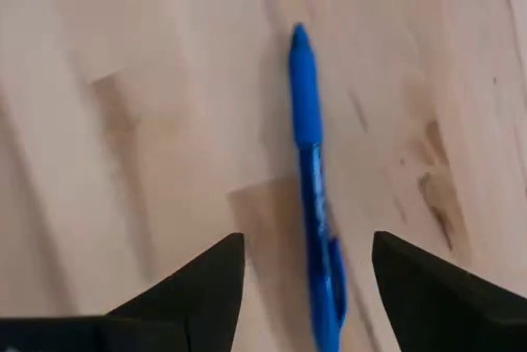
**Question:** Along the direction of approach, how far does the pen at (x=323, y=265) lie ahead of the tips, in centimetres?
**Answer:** 1.9

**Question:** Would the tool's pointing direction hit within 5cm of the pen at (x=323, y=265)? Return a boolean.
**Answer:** true

